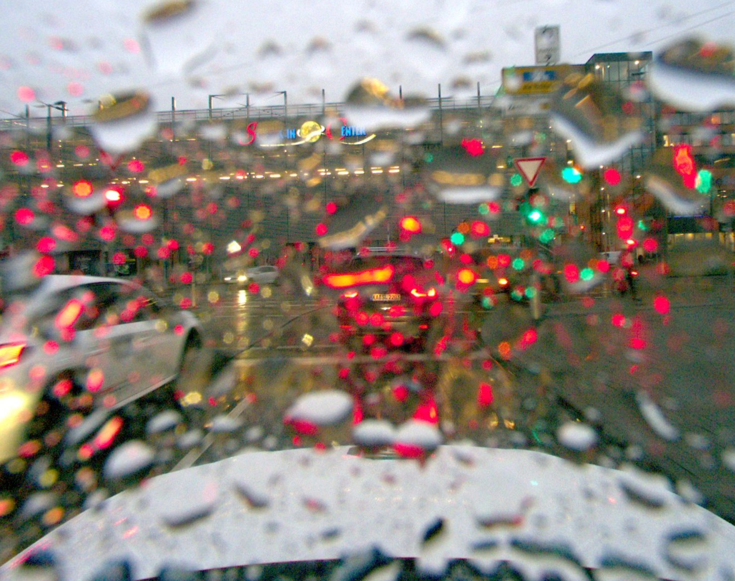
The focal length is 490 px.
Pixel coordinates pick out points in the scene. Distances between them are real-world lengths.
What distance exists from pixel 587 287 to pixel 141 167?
10954 millimetres

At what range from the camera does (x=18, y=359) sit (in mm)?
3557

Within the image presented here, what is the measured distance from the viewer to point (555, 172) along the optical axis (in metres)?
11.8

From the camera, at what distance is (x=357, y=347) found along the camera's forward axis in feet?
26.8

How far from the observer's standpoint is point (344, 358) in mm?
7971

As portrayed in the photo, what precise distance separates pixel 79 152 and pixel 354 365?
8.18m

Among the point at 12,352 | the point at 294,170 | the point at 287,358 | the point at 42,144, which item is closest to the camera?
the point at 12,352

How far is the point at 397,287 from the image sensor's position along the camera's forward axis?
26.7ft

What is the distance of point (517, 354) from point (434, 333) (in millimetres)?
1348

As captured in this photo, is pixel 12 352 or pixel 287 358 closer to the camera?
pixel 12 352

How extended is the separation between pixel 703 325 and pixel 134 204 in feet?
40.6

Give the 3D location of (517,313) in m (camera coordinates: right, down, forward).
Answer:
(3.94, 0.58, 12.84)

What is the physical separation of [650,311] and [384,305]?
731cm

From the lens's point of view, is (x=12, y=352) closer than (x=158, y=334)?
Yes

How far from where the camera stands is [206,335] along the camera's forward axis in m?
5.92

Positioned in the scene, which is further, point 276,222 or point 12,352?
point 276,222

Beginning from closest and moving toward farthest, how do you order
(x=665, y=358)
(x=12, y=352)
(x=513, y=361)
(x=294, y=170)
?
1. (x=12, y=352)
2. (x=665, y=358)
3. (x=513, y=361)
4. (x=294, y=170)

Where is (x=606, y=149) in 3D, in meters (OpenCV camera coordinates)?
(5.73, -3.33, 11.45)

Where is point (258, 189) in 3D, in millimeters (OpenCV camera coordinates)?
(-15059, -13907, 67806)

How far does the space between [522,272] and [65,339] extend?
50.7ft

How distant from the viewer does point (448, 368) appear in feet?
25.4

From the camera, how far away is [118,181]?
11543 millimetres

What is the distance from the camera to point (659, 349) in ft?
23.4
